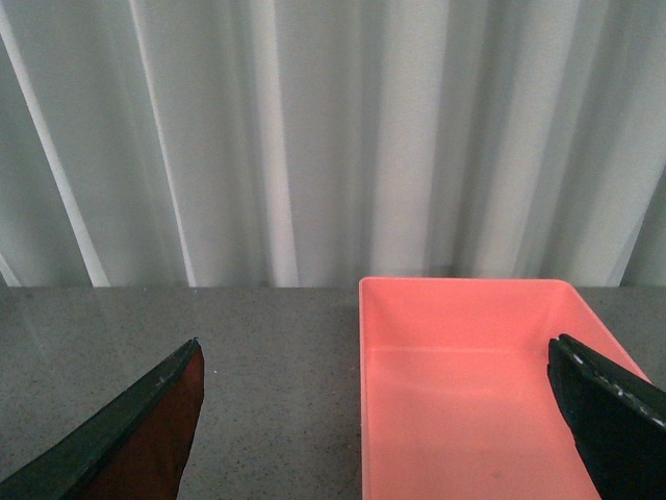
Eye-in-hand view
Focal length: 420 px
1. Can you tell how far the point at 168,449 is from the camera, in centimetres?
About 8.1 centimetres from the camera.
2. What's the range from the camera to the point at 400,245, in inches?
Estimated at 25.9 inches.
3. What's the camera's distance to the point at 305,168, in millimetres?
Depth: 590 millimetres.
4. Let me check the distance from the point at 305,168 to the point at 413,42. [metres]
Around 0.213 metres, point to point.
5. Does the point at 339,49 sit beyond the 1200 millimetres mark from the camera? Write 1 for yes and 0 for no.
0
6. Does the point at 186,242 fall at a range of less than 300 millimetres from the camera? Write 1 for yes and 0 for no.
0
